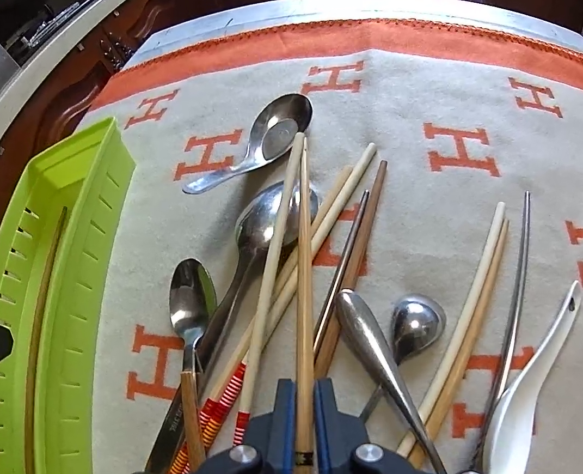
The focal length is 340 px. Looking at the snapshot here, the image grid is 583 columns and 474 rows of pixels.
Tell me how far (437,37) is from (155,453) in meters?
0.407

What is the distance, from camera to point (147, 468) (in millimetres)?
133

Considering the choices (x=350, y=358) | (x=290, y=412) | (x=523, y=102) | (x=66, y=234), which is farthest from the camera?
(x=523, y=102)

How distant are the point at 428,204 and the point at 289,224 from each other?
0.260ft

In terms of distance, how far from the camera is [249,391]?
0.144m

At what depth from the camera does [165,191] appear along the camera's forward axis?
0.227 metres

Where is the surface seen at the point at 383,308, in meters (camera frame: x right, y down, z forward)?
(0.045, 0.034, 0.154)

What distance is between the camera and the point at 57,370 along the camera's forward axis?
140 mm

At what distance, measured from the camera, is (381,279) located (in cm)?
16.2

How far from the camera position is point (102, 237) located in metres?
0.204

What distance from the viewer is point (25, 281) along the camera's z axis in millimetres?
220

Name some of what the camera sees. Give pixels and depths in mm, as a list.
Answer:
- white ceramic spoon (528, 390): 114 mm
- patterned cloth (547, 188): 167 mm
- pale chopstick (272, 248): 163 mm

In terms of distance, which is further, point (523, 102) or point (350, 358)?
point (523, 102)

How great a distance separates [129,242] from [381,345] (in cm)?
17.6

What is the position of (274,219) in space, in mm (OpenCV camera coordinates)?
(-9, -10, 180)

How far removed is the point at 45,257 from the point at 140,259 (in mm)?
118

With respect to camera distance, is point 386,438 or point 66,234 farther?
point 66,234

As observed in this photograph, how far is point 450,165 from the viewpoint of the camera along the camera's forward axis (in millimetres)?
188
